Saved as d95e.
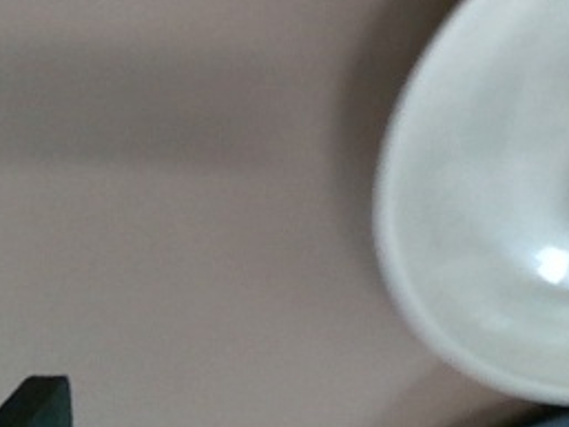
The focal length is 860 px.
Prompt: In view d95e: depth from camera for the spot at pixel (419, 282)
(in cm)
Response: 26.5 centimetres

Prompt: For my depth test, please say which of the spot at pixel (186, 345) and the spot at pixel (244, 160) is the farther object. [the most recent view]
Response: The spot at pixel (186, 345)

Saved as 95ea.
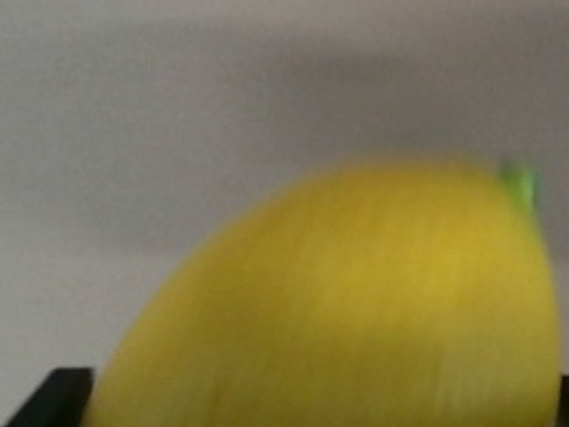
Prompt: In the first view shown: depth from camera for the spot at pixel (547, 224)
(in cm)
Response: 27.1 centimetres

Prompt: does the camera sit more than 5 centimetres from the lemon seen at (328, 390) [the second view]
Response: Yes

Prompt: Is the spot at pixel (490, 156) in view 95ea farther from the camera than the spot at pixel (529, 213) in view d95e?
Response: No

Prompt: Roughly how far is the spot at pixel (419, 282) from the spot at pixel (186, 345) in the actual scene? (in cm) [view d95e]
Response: 8.5 centimetres

